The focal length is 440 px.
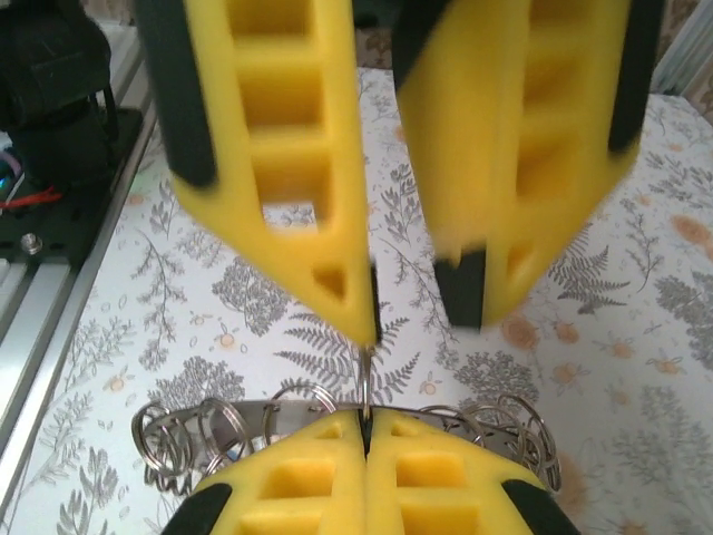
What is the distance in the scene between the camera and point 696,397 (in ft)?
1.044

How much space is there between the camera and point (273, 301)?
0.327 m

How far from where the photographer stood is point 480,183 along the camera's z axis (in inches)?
2.77

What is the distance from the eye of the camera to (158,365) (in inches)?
11.23

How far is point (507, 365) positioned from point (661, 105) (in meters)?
0.528

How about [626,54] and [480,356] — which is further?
[480,356]

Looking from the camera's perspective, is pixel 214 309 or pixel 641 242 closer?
pixel 214 309

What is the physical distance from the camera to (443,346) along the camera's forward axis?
0.320 metres

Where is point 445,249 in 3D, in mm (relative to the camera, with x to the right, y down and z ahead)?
(17, -4, 87)

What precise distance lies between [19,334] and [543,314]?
38.0 centimetres

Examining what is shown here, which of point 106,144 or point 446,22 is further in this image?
point 106,144

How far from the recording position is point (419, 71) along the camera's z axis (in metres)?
0.094

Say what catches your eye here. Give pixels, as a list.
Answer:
- keyring (365, 385)

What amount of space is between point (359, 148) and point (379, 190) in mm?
366

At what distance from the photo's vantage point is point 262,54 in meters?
0.055

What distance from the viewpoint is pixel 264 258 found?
0.063 metres

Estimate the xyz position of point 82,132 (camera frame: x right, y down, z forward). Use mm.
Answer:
(-216, -105, 335)

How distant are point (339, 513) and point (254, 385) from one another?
24.1cm
